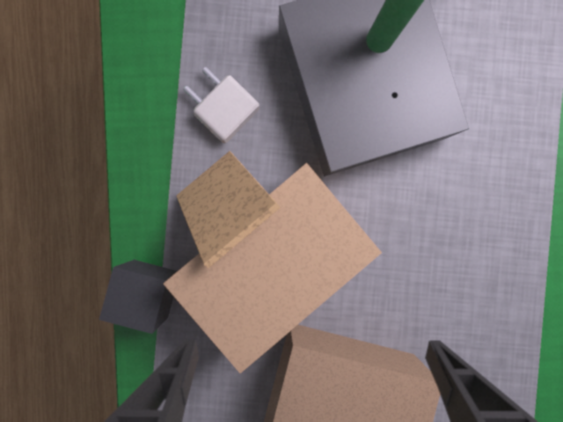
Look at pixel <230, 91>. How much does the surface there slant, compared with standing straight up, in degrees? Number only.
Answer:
90
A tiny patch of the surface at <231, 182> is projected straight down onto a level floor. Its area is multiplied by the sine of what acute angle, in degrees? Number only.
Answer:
36
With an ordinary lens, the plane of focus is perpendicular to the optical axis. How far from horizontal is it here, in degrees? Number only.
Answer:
1
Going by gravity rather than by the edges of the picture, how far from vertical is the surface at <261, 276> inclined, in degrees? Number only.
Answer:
90
